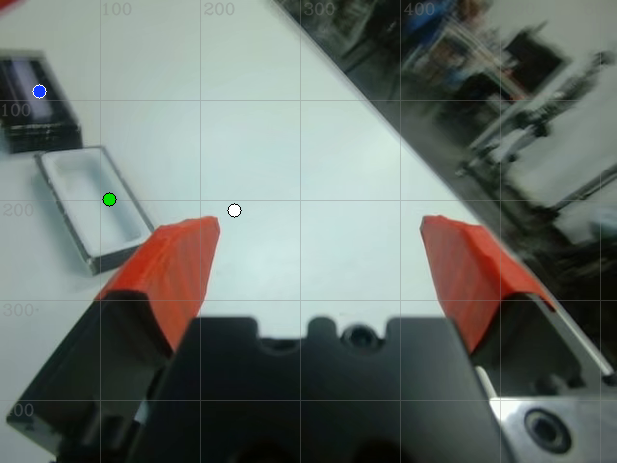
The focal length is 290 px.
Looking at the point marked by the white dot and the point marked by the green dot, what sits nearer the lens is the point marked by the green dot.
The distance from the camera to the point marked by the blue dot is 23.1 cm.
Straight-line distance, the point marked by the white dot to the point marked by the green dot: 10.4 cm.
